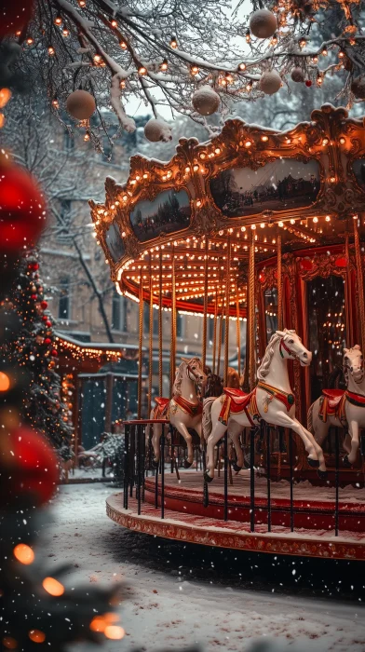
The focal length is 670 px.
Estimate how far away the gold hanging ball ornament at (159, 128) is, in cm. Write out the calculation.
Edges: (143, 131), (171, 131)
Physical size ≈ 29.0 cm
Apparent size = 171 - 143 = 28 px
Depth = focal length × physical size / apparent size = 670 × 29.0 / 28 = 693.9 cm
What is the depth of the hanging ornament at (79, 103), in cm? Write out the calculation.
Edges: (81, 89), (81, 121)
Physical size ≈ 28.1 cm
Apparent size = 121 - 89 = 32 px
Depth = focal length × physical size / apparent size = 670 × 28.1 / 32 = 588.3 cm
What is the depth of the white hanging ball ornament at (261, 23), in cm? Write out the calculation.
Edges: (263, 8), (263, 39)
Physical size ≈ 28.5 cm
Apparent size = 39 - 8 = 31 px
Depth = focal length × physical size / apparent size = 670 × 28.5 / 31 = 616.0 cm
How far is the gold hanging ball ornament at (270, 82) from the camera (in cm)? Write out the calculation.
Edges: (271, 69), (271, 95)
Physical size ≈ 26.8 cm
Apparent size = 95 - 69 = 26 px
Depth = focal length × physical size / apparent size = 670 × 26.8 / 26 = 690.6 cm
